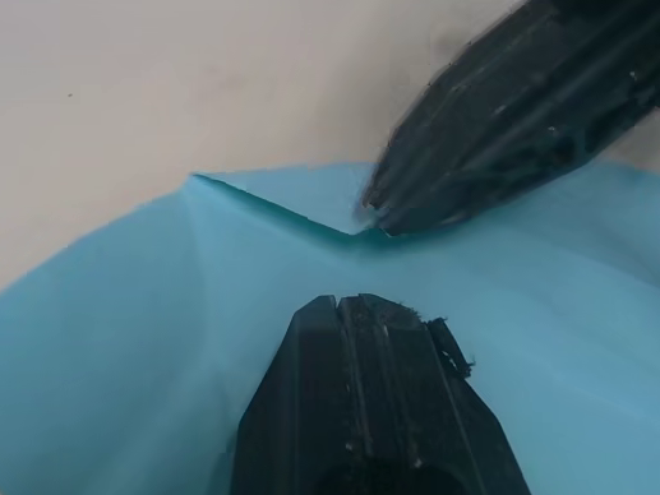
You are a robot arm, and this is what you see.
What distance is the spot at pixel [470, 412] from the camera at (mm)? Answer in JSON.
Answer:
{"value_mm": 63}
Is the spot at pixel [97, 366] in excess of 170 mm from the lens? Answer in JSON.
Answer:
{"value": false}
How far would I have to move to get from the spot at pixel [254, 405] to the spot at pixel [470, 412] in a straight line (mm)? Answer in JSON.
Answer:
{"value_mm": 29}
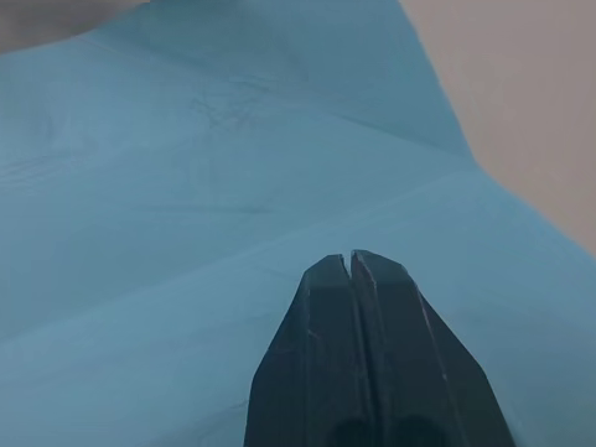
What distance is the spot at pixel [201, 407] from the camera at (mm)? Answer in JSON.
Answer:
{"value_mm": 86}
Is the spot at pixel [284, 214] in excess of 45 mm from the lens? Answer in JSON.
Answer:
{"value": true}
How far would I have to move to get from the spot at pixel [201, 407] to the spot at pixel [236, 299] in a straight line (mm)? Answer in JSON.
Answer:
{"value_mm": 23}
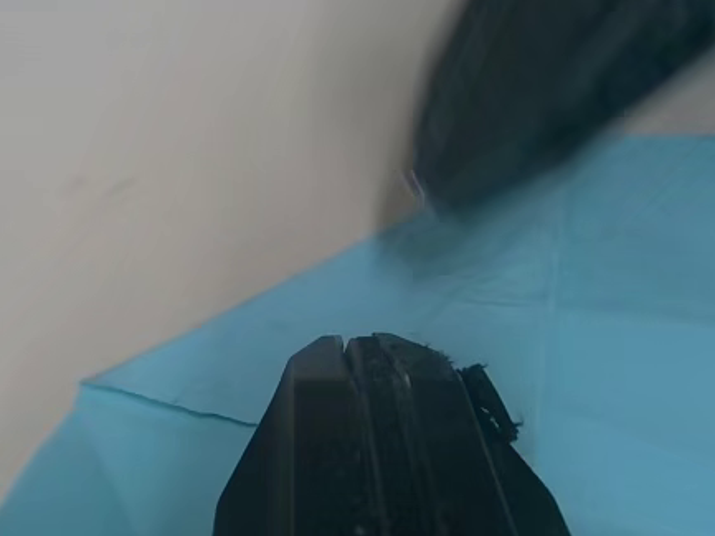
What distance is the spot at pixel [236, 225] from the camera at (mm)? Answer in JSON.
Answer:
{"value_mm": 117}
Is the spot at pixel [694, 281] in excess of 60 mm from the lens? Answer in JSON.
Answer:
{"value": true}
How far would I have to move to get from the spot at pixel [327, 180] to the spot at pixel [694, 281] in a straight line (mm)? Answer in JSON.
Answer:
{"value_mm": 61}
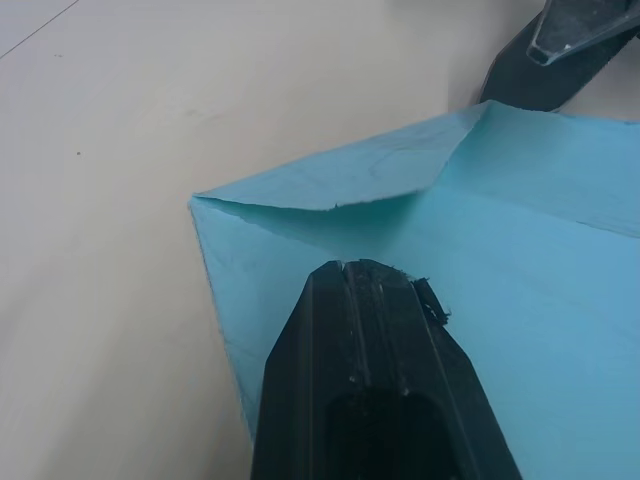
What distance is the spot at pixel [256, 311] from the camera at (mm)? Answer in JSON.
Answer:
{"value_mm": 93}
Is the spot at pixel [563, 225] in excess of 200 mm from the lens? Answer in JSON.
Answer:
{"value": false}
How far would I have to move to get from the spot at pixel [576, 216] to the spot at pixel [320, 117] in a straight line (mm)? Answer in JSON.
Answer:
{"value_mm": 83}
